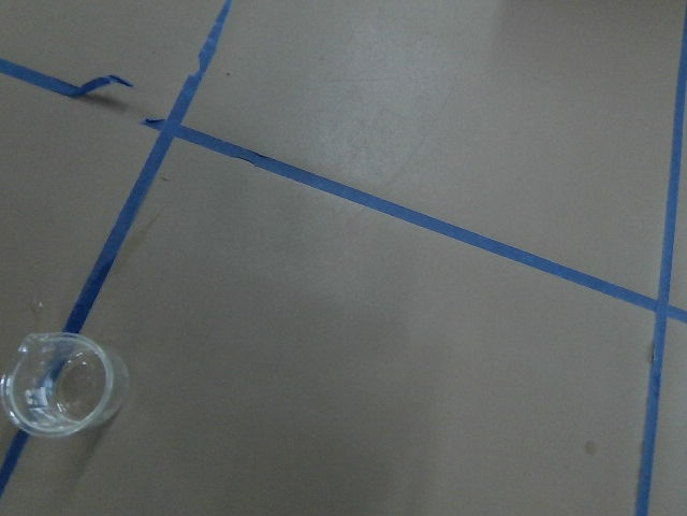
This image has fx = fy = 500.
Input: If you stretched a string from the point at (22, 352) straight to the point at (670, 251), how long would it be (inches)?
Output: 19.0 inches.
Input: Depth to the point at (438, 199), please. Use inches.
Output: 14.9 inches.
Input: Between the point at (582, 200) and the point at (22, 352), what's closest to the camera?
Output: The point at (22, 352).
Input: The point at (438, 199) is how far from the point at (350, 443) (inches)?
Output: 7.4 inches.
Input: How far away from the viewer does the point at (633, 499) sit (inches)?
Output: 13.8 inches.
Input: Give the depth of the point at (66, 255) relative to the camera. Use inches.
Output: 12.4 inches.
